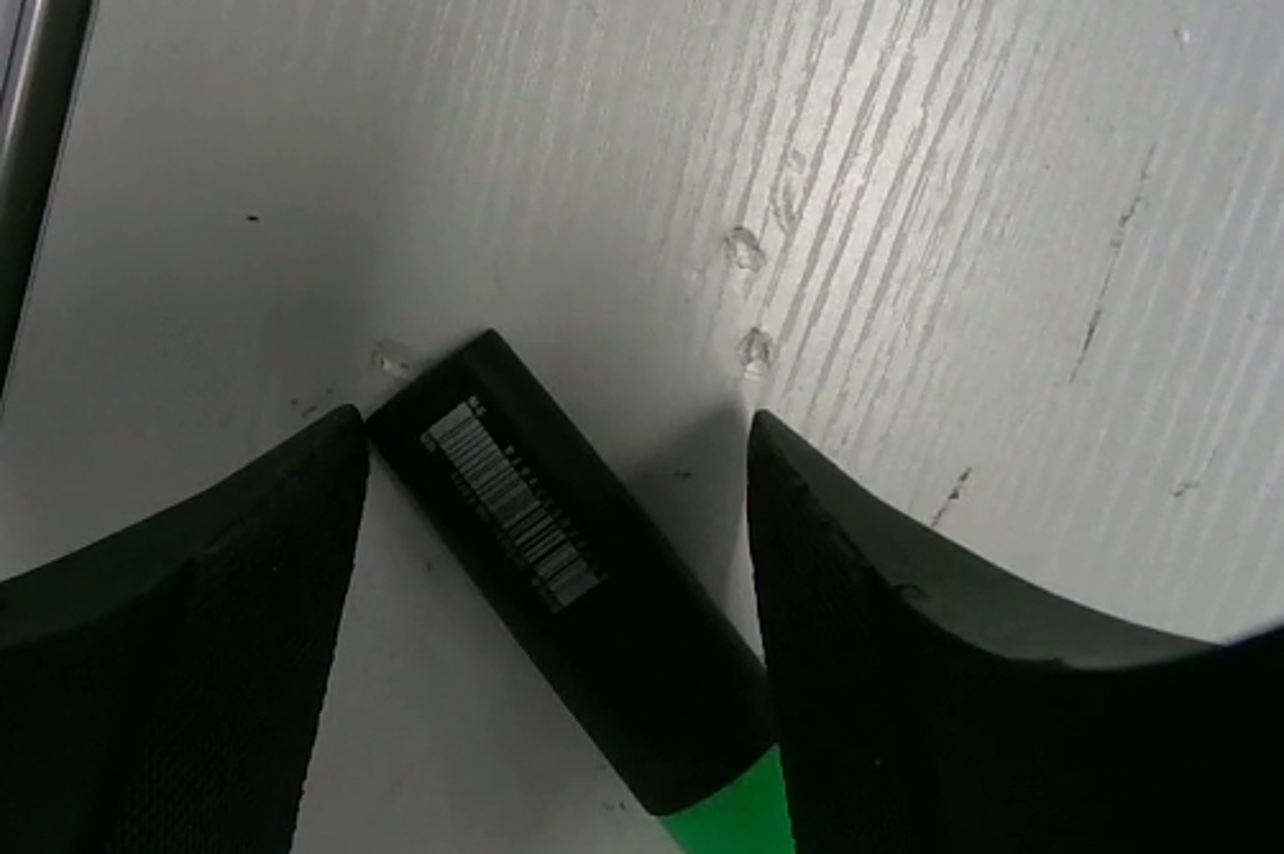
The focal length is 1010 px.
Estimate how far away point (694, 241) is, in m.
0.146
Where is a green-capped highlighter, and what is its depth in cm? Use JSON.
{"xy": [551, 535], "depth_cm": 13.8}
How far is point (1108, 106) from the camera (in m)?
0.146
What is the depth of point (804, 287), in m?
0.148
